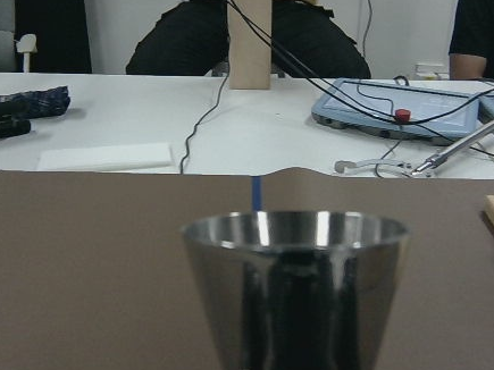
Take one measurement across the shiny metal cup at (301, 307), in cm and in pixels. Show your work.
Actual size ≈ 7.8 cm
Edge pixels: (204, 307), (388, 307)
Size in pixels = 388 - 204 = 184 px
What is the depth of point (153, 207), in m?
0.550
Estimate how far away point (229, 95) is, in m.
1.160
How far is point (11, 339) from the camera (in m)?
0.382
